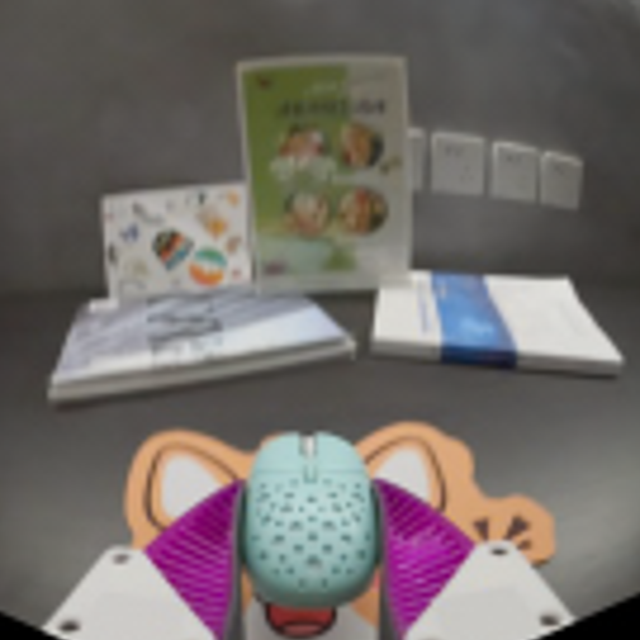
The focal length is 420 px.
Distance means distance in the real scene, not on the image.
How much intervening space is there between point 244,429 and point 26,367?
0.921 feet

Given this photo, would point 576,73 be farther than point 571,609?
Yes

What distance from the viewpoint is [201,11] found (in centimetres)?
46.0

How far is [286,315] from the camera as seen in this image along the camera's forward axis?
49.0cm

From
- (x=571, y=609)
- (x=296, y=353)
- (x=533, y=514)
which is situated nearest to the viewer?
(x=571, y=609)

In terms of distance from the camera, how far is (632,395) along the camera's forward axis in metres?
0.348

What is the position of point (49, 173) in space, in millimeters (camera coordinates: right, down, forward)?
(-427, -238, 527)

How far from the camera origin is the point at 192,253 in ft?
1.859

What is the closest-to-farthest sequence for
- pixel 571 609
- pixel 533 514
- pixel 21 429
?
1. pixel 571 609
2. pixel 533 514
3. pixel 21 429

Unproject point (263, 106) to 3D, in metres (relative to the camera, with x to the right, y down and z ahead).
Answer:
(-0.068, -0.266, 0.465)

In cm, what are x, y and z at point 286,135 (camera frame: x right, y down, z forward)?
(-3.9, -23.1, 48.2)

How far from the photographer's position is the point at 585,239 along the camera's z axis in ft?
2.094

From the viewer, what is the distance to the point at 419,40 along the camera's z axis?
50.0 cm

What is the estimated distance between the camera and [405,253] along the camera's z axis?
1.810ft

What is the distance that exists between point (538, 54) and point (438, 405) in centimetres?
59.9

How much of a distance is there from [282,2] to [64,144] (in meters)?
0.395

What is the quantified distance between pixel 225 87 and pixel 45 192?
33.3cm

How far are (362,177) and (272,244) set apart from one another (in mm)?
146

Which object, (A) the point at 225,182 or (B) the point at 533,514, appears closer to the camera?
(B) the point at 533,514

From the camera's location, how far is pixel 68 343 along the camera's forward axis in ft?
1.324

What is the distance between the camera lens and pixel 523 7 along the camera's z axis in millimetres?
470

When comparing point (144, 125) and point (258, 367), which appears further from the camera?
point (144, 125)

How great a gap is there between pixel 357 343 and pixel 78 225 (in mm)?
474
